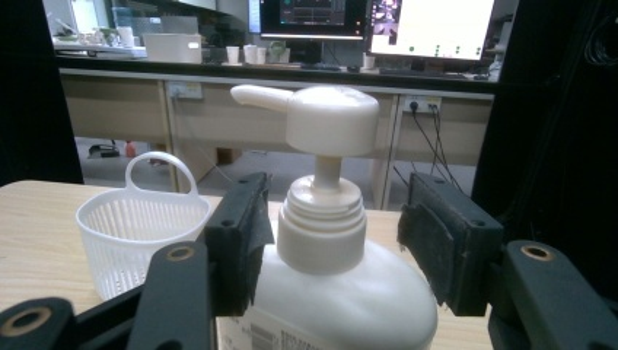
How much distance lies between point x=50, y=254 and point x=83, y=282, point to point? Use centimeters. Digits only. 8.4
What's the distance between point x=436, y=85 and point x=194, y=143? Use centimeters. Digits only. 126.7
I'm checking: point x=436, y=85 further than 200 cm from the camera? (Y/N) N
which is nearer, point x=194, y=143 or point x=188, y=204 point x=188, y=204
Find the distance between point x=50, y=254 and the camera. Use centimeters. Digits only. 39.7
